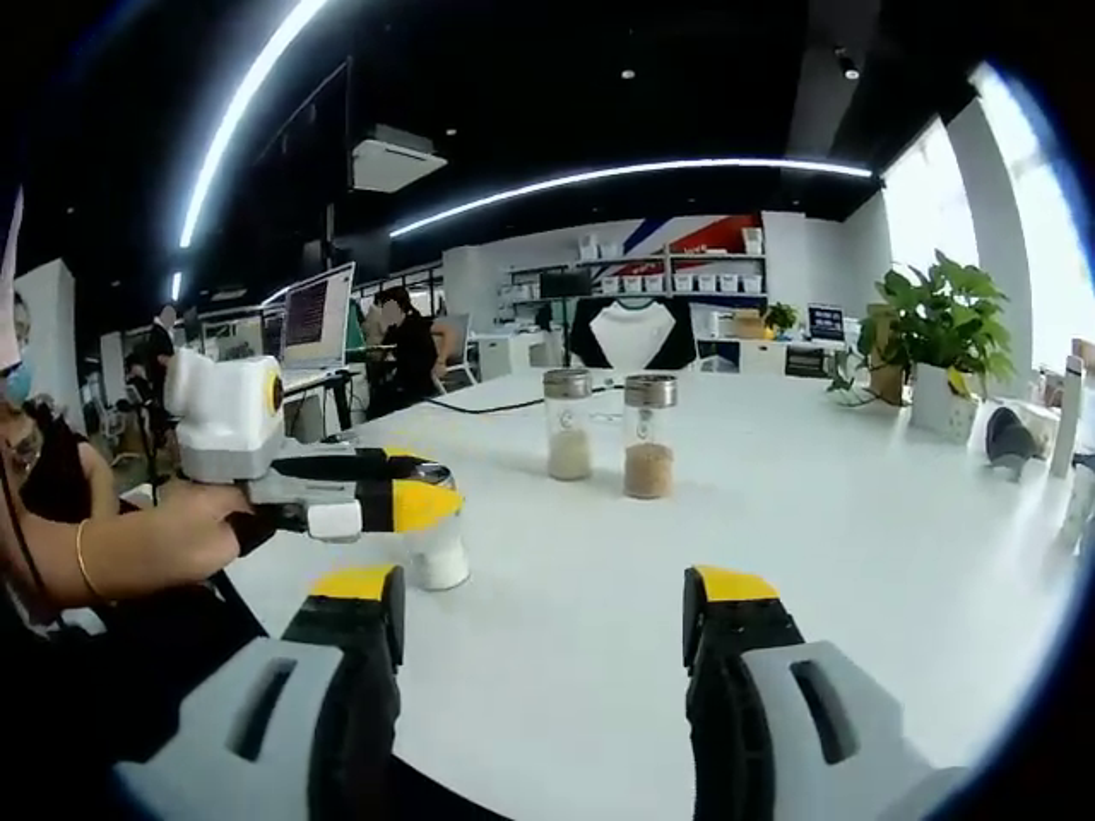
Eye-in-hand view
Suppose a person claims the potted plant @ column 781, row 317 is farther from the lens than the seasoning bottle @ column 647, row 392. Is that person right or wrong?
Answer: Right.
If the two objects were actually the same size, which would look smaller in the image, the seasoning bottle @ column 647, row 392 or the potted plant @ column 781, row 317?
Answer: The potted plant.
